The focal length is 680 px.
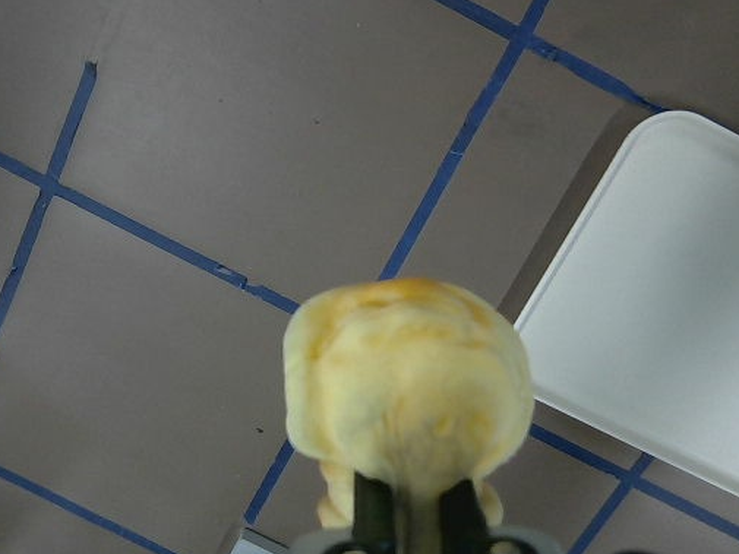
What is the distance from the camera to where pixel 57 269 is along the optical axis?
49.9 centimetres

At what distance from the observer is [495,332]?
0.161 m

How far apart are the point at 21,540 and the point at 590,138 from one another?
55.1 cm

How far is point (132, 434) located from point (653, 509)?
0.404 metres

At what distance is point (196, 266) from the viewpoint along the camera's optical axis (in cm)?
49.1

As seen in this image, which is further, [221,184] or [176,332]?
[176,332]

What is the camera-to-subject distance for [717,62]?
1.400ft

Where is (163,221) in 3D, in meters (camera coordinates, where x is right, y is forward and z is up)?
(-0.147, 0.483, 0.040)

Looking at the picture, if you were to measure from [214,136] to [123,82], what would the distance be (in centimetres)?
7.1

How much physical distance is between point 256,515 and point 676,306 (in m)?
0.355

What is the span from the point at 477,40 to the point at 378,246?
15.2 cm

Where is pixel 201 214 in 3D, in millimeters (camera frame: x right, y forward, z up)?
(-119, 479, 45)

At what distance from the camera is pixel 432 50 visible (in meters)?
0.437

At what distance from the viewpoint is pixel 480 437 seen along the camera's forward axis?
0.149 metres

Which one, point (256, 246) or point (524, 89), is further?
point (256, 246)

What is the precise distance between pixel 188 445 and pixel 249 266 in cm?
15.6

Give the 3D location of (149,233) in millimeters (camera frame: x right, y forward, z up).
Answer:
(-157, 486, 32)

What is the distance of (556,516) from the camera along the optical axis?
1.740 feet

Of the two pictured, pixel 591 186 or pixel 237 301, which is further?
pixel 237 301

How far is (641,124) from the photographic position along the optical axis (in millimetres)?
436

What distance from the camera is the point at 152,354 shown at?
0.514 metres

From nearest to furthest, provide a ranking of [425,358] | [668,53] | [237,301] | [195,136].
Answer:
[425,358] < [668,53] < [195,136] < [237,301]

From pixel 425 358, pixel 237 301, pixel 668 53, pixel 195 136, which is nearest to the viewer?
pixel 425 358
